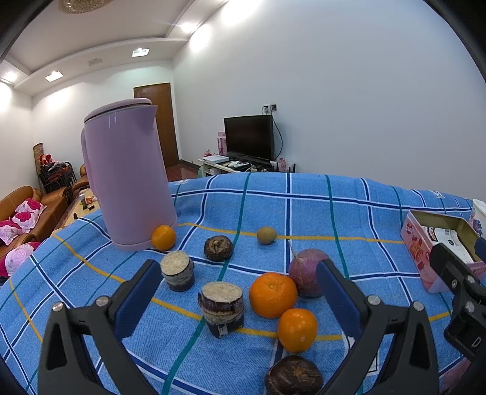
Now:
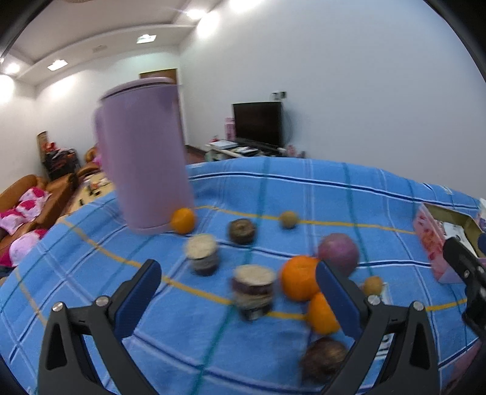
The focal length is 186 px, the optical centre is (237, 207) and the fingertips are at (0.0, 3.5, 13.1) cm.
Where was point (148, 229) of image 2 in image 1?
[131, 246]
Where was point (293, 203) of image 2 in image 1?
[272, 218]
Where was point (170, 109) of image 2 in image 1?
[152, 129]
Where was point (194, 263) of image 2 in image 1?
[168, 279]
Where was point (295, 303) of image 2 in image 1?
[264, 320]
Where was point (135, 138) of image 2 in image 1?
[117, 159]
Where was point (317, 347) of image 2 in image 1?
[283, 365]
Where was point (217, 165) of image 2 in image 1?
[199, 182]
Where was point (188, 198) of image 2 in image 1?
[171, 215]
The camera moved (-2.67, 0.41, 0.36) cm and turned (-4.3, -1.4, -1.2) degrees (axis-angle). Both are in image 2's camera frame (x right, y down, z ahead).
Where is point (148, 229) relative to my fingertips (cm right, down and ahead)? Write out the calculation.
Match in image 1: (131, 246)
Lens distortion: too large to triangulate
Depth by eye ≈ 25.8 cm
Right of the camera ≈ -13.5 cm
Down from the camera ≈ 3.3 cm
Offset = (right, down, depth) − fingertips = (-13.5, 3.3, 25.8) − (0.0, 3.5, 13.1) = (-13.5, -0.2, 12.7) cm
Between the fingers? no
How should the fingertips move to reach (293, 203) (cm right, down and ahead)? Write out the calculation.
Match in image 1: (272, 218)
Lens distortion: too large to triangulate
Depth by eye ≈ 28.7 cm
Right of the camera ≈ 8.9 cm
Down from the camera ≈ -0.7 cm
Offset = (right, down, depth) − fingertips = (8.9, -0.7, 28.7) − (0.0, 3.5, 13.1) = (8.9, -4.2, 15.6) cm
Between the fingers? no
